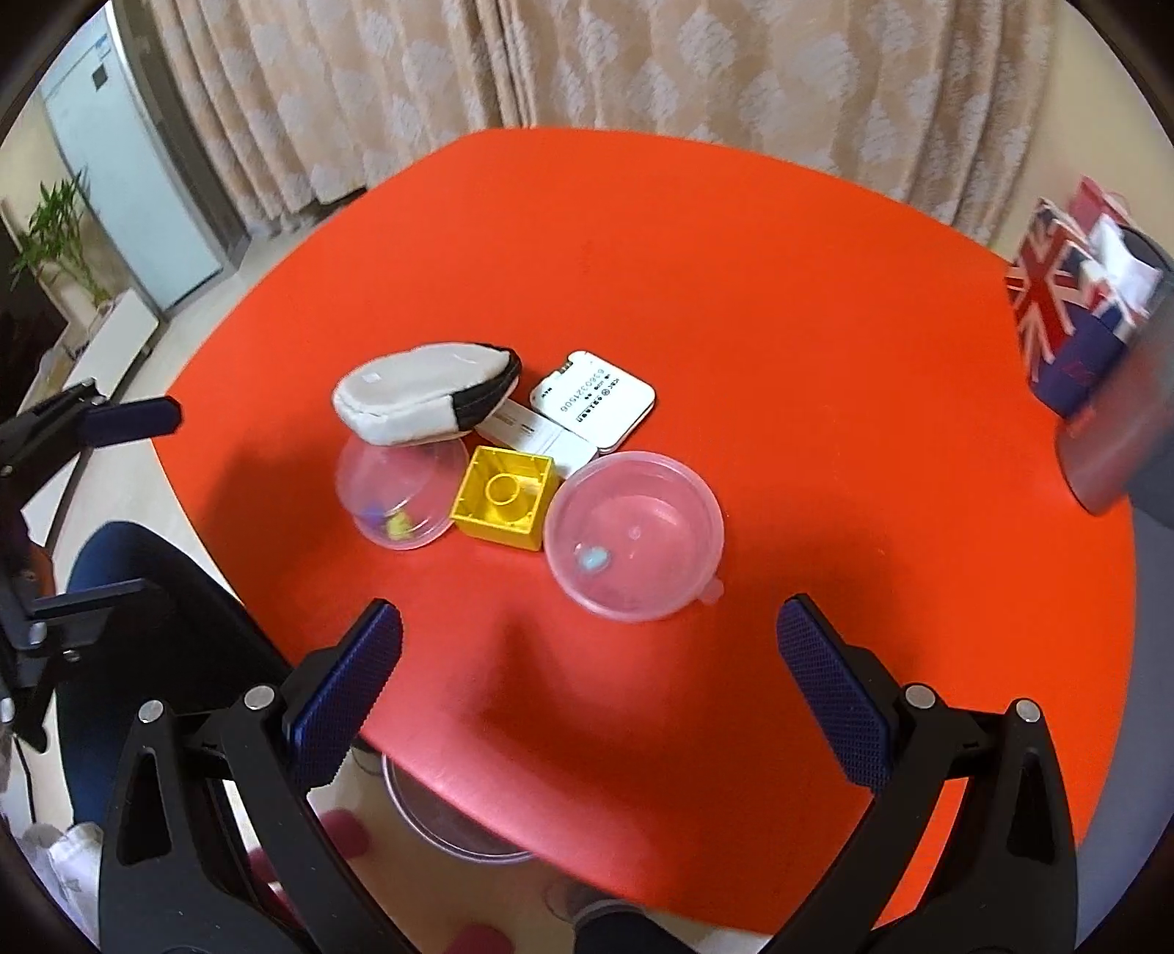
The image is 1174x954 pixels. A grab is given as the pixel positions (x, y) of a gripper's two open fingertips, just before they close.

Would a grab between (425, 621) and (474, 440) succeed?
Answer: No

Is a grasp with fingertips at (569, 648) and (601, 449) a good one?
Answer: Yes

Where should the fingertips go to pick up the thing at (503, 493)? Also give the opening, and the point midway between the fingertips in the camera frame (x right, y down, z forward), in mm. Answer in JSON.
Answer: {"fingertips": [[561, 644], [608, 446]], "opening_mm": 81, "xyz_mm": [0, 23, 166]}

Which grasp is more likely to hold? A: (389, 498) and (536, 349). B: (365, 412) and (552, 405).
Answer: A

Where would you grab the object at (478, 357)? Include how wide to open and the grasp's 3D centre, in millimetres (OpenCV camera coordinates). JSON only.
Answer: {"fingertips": [[378, 484], [503, 337]], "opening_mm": 86, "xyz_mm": [-61, -30, 183]}

